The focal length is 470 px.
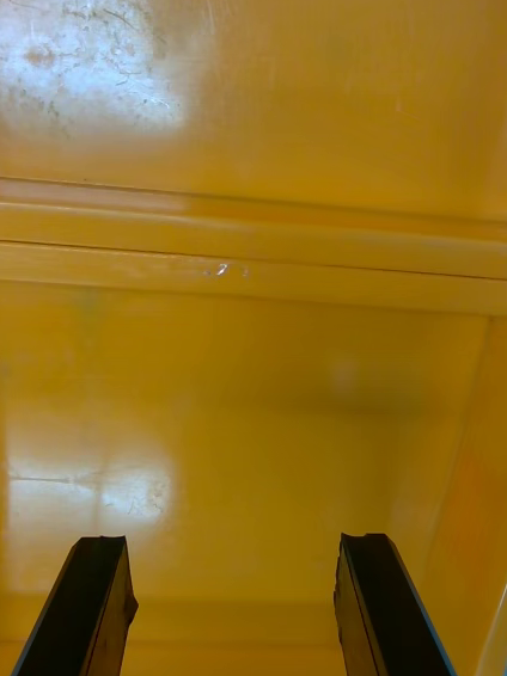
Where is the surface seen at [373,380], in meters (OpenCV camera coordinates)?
(0.070, 0.025, 0.276)

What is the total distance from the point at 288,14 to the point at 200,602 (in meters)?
0.35

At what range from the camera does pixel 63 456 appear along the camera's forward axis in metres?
0.28

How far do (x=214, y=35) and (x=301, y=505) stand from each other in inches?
10.49

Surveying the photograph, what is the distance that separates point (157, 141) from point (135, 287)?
8.4 cm

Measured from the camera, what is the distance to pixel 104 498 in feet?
0.94

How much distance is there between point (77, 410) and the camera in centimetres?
26.6

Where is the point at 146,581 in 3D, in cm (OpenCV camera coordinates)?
(-7.1, 16.2, 31.1)

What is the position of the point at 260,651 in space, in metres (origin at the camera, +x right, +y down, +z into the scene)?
(0.005, 0.223, 0.335)

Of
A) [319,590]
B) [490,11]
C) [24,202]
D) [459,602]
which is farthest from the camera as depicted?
[319,590]

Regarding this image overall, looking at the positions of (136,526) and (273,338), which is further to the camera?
(136,526)

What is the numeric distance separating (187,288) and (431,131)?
14.9cm

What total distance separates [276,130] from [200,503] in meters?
0.22

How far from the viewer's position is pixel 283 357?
0.27 m

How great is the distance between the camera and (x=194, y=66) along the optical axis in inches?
8.45

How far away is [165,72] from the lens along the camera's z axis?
21.5cm

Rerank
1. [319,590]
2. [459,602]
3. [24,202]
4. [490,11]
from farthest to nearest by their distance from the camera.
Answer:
[319,590]
[459,602]
[490,11]
[24,202]

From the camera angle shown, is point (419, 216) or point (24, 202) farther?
point (419, 216)

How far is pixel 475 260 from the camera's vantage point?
19.1 cm

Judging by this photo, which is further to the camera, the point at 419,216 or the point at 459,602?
the point at 459,602

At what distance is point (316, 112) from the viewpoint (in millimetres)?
226

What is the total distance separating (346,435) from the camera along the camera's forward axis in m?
0.29

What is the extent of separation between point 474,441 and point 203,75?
24.9 cm
